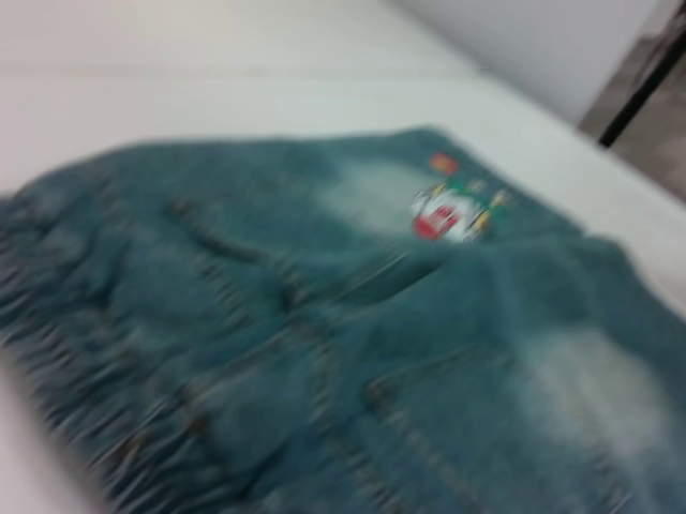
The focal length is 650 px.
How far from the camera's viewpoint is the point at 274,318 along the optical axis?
13.62 inches

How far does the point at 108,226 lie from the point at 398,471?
192 mm

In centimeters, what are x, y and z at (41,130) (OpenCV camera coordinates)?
(-17.7, -7.8, 39.6)

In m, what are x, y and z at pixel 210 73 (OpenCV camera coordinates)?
(-0.106, -0.159, 0.556)

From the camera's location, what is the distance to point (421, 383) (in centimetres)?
35.7

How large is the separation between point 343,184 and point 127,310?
9.09 inches

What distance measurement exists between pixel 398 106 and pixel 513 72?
375 mm

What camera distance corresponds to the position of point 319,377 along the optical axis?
326 mm

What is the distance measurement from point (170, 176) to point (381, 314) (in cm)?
15.2

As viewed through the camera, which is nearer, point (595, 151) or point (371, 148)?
point (371, 148)

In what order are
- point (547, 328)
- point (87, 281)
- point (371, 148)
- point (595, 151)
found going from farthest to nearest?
1. point (595, 151)
2. point (371, 148)
3. point (547, 328)
4. point (87, 281)

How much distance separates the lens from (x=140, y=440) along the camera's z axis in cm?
26.5

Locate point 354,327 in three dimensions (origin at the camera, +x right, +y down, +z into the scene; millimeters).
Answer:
(10, 38, 363)

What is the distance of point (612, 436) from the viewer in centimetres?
39.3

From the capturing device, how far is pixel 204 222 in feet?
1.257

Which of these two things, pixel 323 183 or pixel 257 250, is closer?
pixel 257 250

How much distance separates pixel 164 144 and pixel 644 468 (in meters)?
0.352

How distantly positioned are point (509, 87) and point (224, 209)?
0.703 m

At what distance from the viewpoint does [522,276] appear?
47.7cm

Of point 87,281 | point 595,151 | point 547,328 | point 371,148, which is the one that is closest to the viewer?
point 87,281

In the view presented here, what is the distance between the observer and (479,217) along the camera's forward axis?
557 mm

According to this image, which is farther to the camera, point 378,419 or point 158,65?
point 158,65

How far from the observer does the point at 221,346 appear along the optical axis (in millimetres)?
316
